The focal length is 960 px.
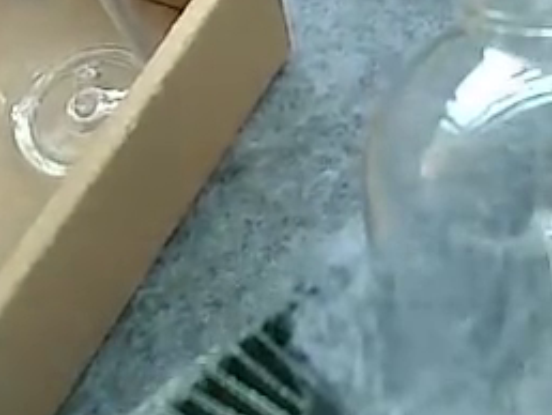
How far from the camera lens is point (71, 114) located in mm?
238

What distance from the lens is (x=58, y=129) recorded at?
0.777ft

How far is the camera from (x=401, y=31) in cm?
23.5

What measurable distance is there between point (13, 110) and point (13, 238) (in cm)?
3.4

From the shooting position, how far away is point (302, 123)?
0.749 ft

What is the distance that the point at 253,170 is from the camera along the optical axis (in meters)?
0.23

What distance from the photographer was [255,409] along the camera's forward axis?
10.8 cm

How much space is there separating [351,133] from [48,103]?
0.07 metres

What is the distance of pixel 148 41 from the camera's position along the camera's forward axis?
0.25 m

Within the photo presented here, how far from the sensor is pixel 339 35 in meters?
0.24

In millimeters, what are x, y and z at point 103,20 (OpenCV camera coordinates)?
(-41, -45, 238)

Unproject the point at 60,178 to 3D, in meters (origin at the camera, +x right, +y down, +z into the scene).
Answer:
(-0.049, -0.007, 0.232)

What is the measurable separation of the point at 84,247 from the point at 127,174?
0.02 meters

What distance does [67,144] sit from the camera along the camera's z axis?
23.4 cm

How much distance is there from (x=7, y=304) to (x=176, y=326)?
4.5cm

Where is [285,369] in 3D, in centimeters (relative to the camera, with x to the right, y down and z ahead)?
(0.1, 1.9, 11.4)
